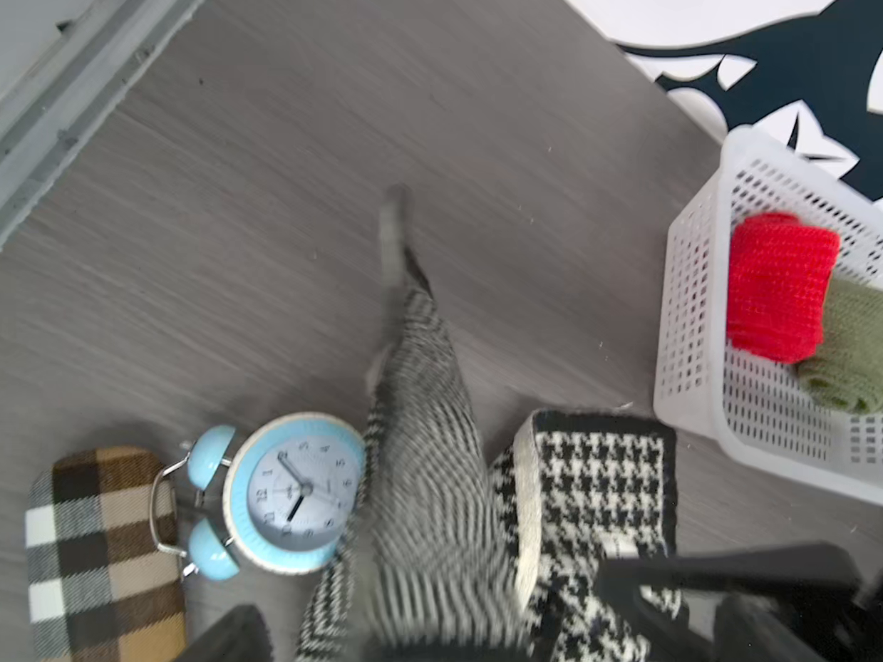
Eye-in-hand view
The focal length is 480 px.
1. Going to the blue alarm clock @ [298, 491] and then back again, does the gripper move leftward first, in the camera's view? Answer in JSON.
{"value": "yes"}
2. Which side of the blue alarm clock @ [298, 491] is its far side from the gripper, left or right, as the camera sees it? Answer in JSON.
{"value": "left"}
